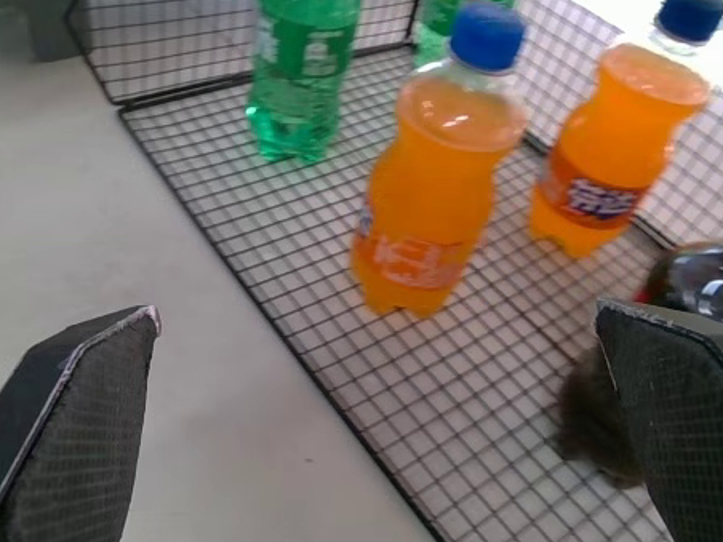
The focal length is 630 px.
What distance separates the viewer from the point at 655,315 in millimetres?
90

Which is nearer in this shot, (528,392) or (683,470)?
(683,470)

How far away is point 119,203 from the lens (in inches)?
14.47

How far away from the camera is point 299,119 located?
0.387 metres

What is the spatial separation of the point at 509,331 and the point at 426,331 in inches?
1.90

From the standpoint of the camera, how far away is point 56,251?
33.6 cm

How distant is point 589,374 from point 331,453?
4.92 inches

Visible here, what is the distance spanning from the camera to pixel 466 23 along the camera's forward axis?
0.253 meters

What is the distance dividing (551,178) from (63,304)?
11.24 inches

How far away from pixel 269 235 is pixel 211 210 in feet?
0.128

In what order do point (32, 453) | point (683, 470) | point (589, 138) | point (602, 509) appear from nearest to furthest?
point (32, 453)
point (683, 470)
point (602, 509)
point (589, 138)

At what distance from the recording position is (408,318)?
34.9 cm

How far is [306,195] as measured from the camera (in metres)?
0.400

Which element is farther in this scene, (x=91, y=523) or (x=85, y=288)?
(x=85, y=288)

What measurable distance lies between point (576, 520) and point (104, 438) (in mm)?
266

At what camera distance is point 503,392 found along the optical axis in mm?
329

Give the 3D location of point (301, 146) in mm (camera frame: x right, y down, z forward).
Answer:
(-39, -80, 404)

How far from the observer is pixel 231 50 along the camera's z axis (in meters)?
0.486

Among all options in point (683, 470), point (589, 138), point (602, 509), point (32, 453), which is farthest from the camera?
point (589, 138)

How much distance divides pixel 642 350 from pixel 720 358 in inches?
0.69

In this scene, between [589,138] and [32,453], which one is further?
[589,138]

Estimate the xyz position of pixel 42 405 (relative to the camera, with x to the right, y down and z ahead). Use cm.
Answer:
(-3.4, 1.4, 6.5)

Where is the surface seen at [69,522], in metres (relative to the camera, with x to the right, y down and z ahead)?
(-0.031, 0.027, 0.066)
